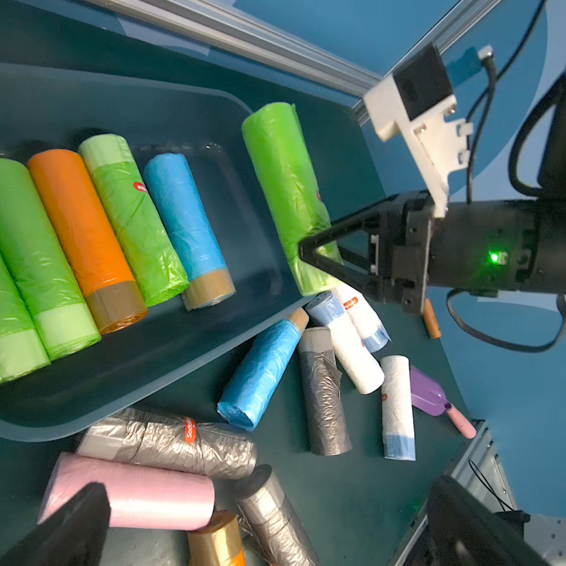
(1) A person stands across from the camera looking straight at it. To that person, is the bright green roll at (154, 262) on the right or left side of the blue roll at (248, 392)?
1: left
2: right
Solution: 2
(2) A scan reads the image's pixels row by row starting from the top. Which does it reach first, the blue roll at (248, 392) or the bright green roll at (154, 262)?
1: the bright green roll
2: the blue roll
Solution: 1
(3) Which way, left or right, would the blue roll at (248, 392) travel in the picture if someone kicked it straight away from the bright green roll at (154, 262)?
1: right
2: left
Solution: 1
